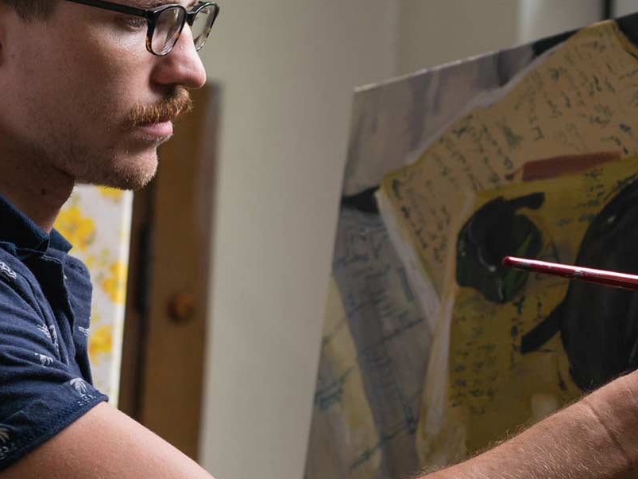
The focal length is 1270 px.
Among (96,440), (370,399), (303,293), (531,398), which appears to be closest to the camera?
(96,440)

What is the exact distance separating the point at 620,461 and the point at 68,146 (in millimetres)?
486

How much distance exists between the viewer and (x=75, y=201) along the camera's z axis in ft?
5.36

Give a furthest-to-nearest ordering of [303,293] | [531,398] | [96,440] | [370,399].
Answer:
1. [303,293]
2. [370,399]
3. [531,398]
4. [96,440]

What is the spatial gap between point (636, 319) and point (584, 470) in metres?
0.33

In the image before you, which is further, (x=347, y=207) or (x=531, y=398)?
(x=347, y=207)

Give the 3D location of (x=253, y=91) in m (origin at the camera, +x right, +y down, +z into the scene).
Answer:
(-0.14, -0.33, 2.87)

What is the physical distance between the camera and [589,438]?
0.86 meters

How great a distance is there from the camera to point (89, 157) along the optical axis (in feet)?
3.35

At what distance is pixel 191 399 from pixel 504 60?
5.26ft

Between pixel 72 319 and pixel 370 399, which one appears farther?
pixel 370 399

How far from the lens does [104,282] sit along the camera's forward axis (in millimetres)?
1626

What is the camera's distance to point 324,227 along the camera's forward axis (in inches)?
116

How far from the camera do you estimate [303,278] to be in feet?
9.54

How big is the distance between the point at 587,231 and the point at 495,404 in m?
0.21

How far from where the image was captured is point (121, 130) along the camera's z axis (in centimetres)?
102

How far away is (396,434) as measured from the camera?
1437 mm

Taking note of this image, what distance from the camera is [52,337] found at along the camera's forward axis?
939 mm

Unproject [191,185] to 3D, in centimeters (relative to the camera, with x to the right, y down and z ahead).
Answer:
(-28, -12, 281)

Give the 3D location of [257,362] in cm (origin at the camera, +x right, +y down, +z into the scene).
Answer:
(-14, 28, 287)

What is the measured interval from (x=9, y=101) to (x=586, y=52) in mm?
561

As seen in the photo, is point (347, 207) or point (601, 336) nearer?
point (601, 336)

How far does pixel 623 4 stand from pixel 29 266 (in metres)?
1.58
